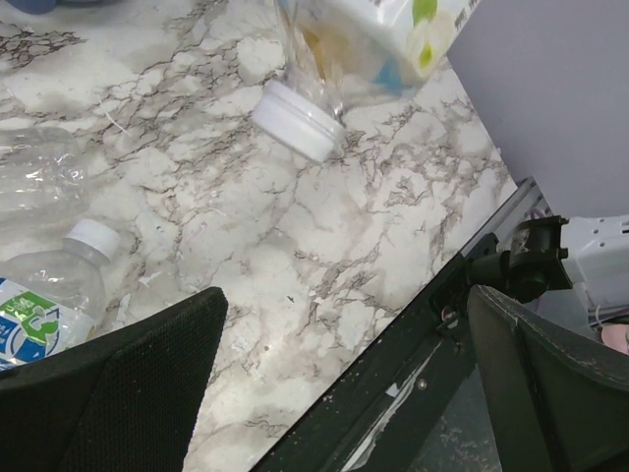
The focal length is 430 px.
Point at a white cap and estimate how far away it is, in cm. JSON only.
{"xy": [288, 117], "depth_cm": 13.8}
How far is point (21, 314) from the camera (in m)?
0.23
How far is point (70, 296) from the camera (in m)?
0.25
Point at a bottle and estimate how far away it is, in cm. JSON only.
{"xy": [30, 312], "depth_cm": 23.4}
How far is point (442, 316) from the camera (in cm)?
54.2
